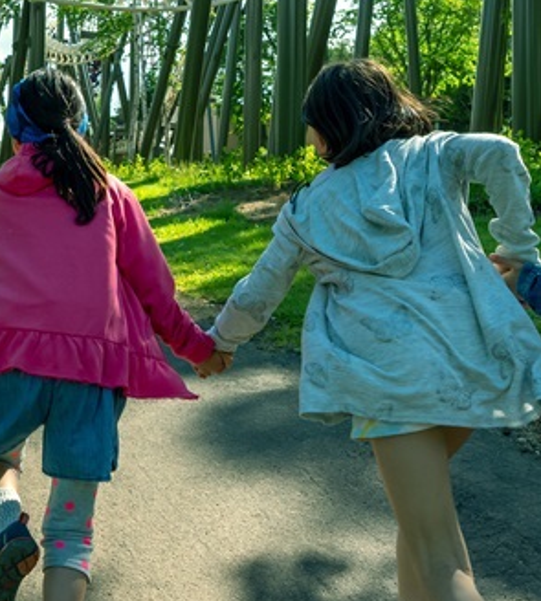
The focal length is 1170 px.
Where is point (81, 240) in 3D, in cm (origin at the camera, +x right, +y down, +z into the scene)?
(-50, -16, 309)

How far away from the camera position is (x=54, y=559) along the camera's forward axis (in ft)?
9.53

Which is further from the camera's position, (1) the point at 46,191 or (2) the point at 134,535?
(2) the point at 134,535

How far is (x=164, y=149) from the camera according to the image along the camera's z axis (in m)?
40.4

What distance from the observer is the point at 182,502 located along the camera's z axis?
443cm

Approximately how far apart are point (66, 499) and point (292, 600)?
0.98 metres

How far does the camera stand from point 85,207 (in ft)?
10.1

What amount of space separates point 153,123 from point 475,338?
67.1 ft

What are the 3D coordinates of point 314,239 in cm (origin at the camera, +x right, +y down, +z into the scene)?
(11, -15, 280)

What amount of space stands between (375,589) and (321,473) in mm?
1046

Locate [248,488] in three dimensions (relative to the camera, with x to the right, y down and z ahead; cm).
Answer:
(-8, 70, 456)

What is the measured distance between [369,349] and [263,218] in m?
8.50

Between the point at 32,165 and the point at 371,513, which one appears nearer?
the point at 32,165

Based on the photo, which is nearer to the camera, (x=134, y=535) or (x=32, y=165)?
(x=32, y=165)

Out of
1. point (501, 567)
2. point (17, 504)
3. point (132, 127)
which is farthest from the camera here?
point (132, 127)

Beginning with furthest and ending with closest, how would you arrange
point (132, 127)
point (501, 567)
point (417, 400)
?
1. point (132, 127)
2. point (501, 567)
3. point (417, 400)

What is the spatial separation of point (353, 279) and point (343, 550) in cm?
152

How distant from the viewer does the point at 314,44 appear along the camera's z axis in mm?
15246

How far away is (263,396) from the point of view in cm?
583

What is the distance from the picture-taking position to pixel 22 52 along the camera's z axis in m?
26.1

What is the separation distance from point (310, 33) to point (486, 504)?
11454 mm

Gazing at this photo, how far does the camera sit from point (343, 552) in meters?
3.97

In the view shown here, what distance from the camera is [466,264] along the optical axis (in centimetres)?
270
